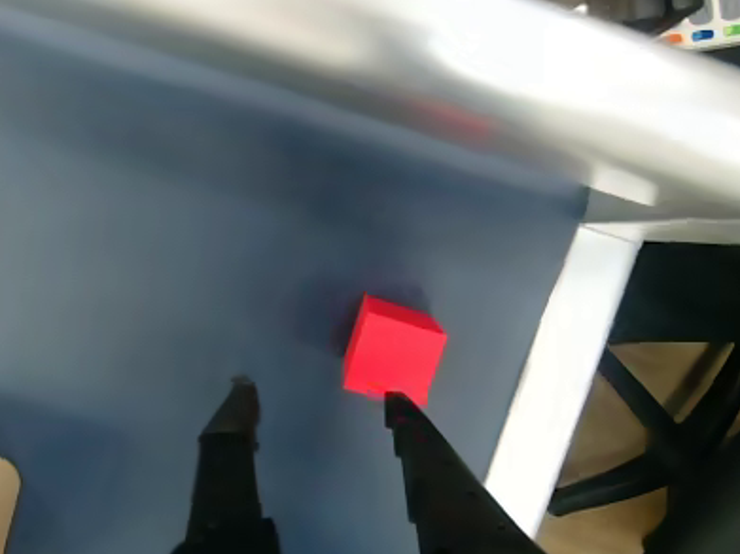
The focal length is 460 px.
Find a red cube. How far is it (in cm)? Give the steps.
Position in the image: (394, 350)
Opposite edges: (350, 340), (435, 366)
Apparent span = sqrt((435 - 350)^2 + (366 - 340)^2) = 89 px
Physical span: about 3.2 cm
Distance = focal length * physical span / apparent span = 460 * 3.2 / 89 = 16.5 cm
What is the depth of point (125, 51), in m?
0.179
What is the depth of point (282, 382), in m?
0.201
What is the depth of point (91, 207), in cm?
19.0
